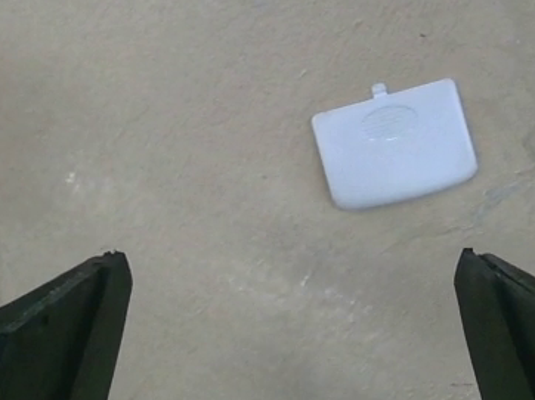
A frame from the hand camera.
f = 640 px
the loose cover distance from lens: 211 millimeters
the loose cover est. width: 49 millimeters
